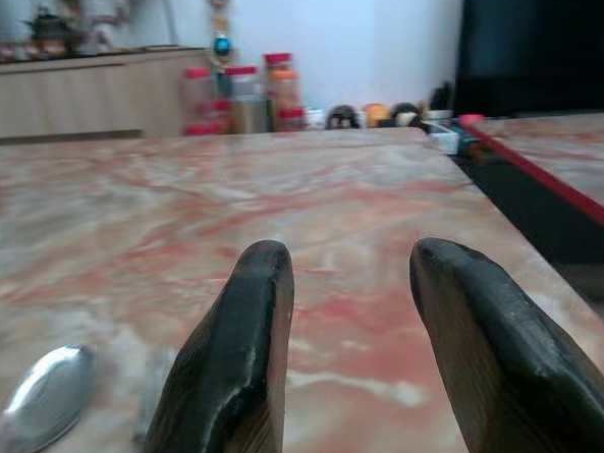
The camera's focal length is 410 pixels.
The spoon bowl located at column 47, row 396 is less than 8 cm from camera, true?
No.
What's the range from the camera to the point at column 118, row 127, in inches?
38.2 in.
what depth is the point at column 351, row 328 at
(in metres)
0.258 m.
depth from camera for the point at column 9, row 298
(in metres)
0.321 m.
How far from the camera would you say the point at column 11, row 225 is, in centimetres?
46.6 cm.
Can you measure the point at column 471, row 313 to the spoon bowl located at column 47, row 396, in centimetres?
21.6 cm.
